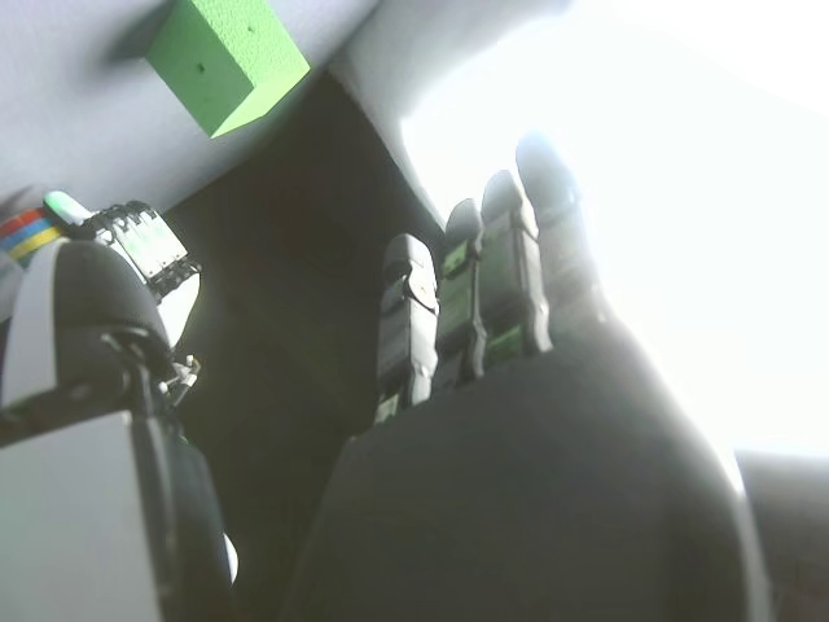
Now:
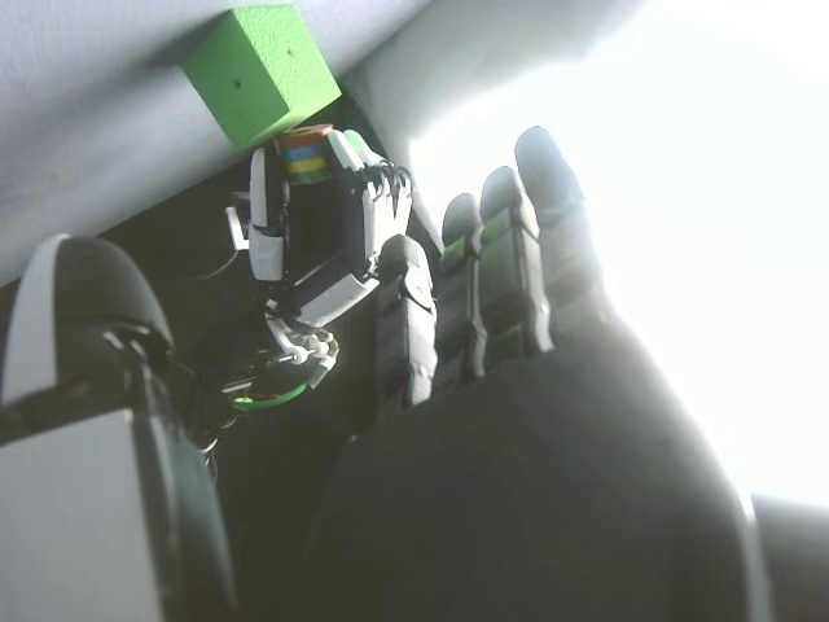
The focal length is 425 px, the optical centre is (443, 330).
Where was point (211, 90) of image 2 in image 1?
[177, 77]
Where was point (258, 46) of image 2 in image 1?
[216, 24]
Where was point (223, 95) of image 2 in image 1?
[189, 81]
